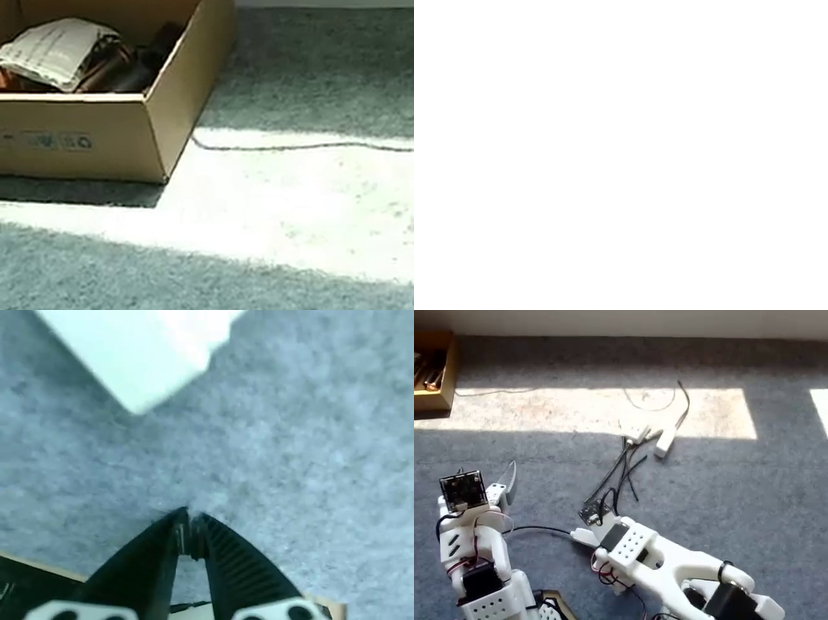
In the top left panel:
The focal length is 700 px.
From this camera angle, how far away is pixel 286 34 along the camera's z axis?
0.45 metres

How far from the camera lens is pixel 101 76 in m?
0.41

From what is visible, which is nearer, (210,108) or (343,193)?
(343,193)

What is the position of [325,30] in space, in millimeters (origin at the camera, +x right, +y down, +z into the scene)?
(72, -76, 442)

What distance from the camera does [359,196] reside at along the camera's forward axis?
1.032ft

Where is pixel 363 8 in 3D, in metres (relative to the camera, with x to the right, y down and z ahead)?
(0.098, -0.091, 0.456)

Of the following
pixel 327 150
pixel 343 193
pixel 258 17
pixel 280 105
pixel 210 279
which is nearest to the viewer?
pixel 210 279

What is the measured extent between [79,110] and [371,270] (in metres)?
0.15

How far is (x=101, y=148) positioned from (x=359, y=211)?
0.13 m

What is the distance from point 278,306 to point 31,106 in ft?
0.51

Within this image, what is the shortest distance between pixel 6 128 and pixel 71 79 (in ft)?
0.21

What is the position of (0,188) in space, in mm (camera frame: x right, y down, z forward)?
(-109, 18, 366)

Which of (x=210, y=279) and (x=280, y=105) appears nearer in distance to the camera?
(x=210, y=279)

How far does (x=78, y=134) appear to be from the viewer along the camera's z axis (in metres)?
0.34

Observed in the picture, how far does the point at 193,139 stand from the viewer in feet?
1.22

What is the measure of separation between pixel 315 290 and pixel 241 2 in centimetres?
26.0

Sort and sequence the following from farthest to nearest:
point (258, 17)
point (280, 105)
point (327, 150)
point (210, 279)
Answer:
point (258, 17), point (280, 105), point (327, 150), point (210, 279)

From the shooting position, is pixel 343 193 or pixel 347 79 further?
pixel 347 79

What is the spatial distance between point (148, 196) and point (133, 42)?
0.509ft

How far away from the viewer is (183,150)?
36.4cm

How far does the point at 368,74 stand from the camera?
1.292 ft

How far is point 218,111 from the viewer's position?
39.0cm

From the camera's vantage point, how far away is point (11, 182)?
368mm
